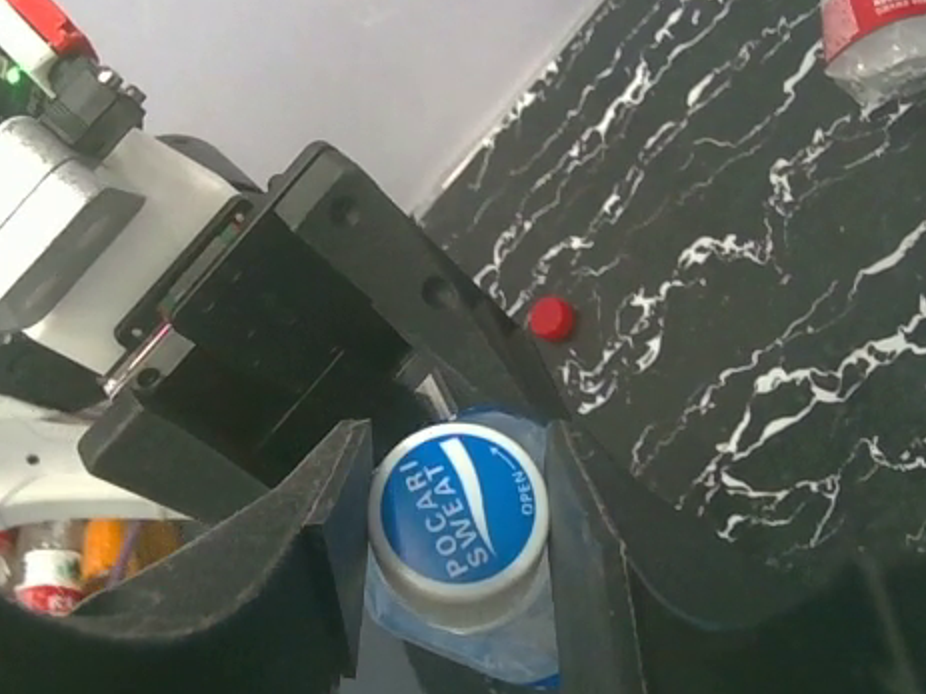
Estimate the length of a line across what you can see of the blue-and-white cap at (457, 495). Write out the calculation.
Physical size ≈ 2.7 cm
Edge pixels: (455, 422), (460, 604)
Apparent size = √((460 - 455)² + (604 - 422)²) = 182 px
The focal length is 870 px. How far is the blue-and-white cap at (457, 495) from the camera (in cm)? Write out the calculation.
Depth = focal length · physical size / apparent size = 870 · 2.7 / 182 = 12.9 cm
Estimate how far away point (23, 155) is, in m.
0.17
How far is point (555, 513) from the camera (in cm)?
12.7
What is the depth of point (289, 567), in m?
0.08
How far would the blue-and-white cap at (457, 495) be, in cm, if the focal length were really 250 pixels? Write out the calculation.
Depth = focal length · physical size / apparent size = 250 · 2.7 / 182 = 3.7 cm
